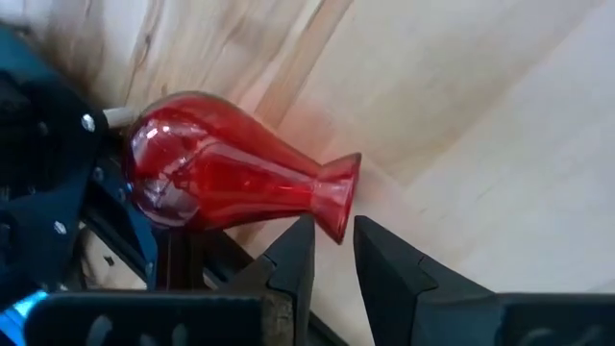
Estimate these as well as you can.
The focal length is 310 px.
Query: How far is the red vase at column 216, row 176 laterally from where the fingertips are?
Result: Left 49 mm.
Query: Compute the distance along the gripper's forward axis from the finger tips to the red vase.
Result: 25 mm.
